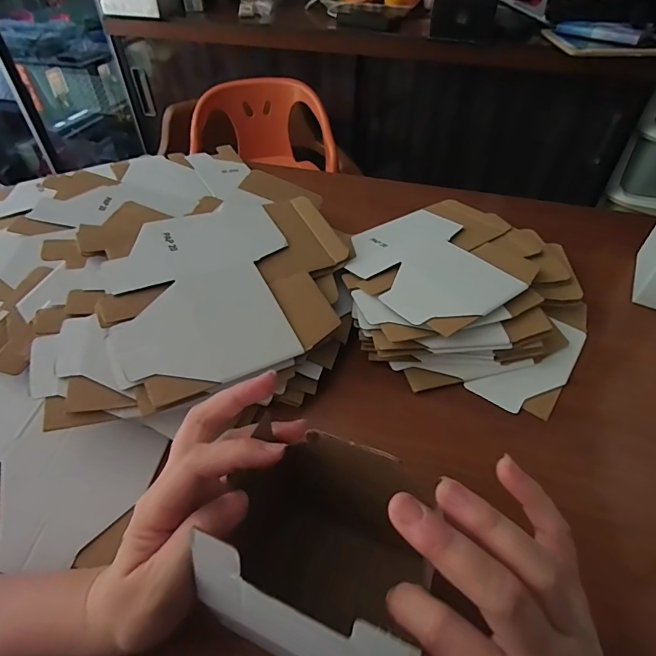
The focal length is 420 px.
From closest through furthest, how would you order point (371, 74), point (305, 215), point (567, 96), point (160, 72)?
point (305, 215), point (567, 96), point (371, 74), point (160, 72)

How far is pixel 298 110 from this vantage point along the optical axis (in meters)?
1.077

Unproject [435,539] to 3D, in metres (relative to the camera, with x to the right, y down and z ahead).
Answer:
(0.046, 0.088, 0.185)

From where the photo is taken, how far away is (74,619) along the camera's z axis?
253 mm

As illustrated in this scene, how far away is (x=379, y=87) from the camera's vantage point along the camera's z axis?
1121 millimetres

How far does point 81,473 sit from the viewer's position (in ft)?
1.168

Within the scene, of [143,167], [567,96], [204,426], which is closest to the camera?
[204,426]

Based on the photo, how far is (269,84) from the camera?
3.279ft

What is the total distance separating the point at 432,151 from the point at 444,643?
1.220 meters

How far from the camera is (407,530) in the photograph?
0.189 metres

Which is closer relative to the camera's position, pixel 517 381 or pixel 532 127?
pixel 517 381

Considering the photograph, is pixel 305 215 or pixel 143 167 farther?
pixel 143 167

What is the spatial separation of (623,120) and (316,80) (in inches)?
31.19

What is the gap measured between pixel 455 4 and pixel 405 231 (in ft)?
2.315

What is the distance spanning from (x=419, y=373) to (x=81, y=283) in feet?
1.107

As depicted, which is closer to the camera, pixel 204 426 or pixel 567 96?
pixel 204 426

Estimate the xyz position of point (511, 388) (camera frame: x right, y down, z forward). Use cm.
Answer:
(18.2, 5.7, 41.9)

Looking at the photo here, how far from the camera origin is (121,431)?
37.5 cm

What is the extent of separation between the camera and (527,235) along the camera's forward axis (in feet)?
1.746

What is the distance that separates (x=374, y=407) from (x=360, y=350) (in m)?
0.065

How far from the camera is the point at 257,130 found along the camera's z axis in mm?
1077

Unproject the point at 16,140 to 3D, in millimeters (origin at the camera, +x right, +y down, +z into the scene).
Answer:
(-1330, -810, 1766)

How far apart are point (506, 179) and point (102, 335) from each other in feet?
3.646
